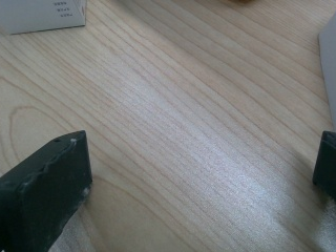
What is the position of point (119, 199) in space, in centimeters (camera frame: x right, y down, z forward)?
(-2.0, 3.1, 9.5)

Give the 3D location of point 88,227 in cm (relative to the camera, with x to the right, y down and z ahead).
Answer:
(-3.1, 4.0, 9.1)

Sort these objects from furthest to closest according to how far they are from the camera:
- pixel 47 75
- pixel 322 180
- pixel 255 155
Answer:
pixel 47 75, pixel 255 155, pixel 322 180

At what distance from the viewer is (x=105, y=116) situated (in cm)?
11.3

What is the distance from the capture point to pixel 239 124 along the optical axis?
107mm

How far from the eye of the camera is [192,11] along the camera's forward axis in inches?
5.65

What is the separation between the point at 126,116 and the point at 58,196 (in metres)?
0.053

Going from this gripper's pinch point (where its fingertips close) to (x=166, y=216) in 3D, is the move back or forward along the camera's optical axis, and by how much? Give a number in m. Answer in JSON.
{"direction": "back", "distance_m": 0.021}

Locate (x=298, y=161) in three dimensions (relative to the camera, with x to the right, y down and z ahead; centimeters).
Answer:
(5.8, 1.6, 9.7)

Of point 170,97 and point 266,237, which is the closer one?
point 266,237

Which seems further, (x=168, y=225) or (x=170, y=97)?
(x=170, y=97)

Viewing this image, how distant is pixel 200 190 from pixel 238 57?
77 millimetres

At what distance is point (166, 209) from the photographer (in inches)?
3.63

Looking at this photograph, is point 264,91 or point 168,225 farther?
point 264,91

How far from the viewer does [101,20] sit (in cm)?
14.4

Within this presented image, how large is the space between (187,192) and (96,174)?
40mm

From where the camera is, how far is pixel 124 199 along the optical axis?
0.312 feet

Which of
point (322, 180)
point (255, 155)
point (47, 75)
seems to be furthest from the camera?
point (47, 75)

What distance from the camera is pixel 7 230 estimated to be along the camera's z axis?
5.6 cm

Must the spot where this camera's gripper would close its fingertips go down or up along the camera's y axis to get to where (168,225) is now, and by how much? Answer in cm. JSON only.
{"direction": "down", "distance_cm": 3.1}

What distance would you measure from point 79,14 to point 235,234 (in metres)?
0.141

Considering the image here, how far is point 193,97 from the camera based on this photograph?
4.52 inches

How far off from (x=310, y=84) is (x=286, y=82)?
0.012m

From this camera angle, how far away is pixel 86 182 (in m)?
0.089

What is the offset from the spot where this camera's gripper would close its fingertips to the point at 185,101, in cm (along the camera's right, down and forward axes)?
(-0.7, -2.1, 0.3)

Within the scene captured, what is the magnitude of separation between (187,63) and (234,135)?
0.048m

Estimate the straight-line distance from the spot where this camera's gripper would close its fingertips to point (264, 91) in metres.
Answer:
0.043
